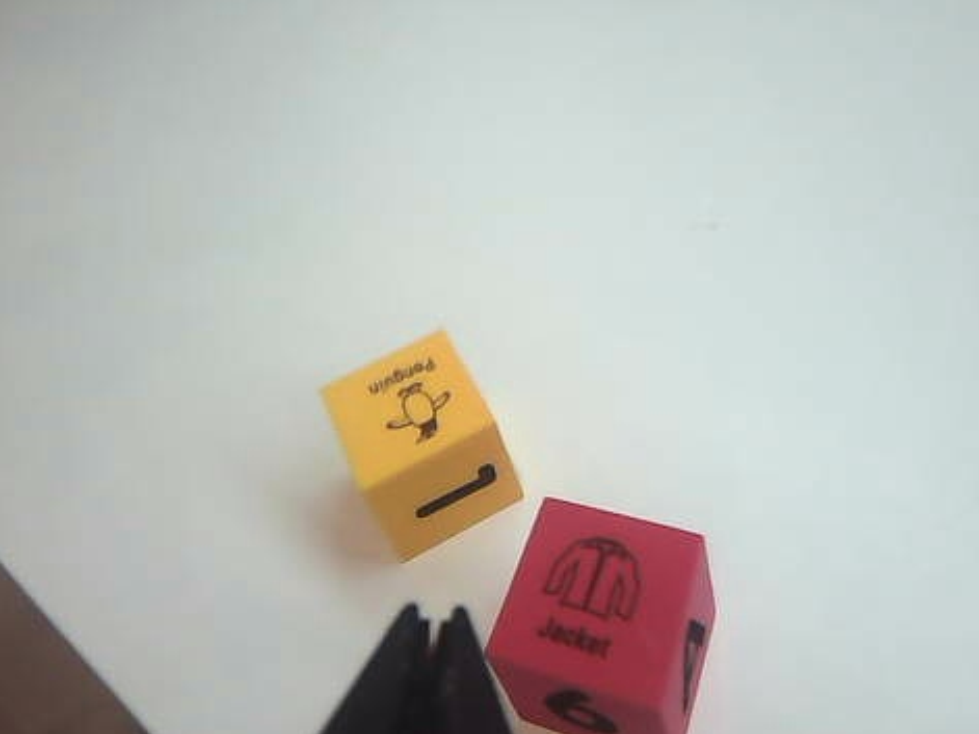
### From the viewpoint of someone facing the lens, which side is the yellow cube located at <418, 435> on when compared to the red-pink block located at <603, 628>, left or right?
right

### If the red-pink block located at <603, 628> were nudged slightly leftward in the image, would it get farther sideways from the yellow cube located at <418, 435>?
no

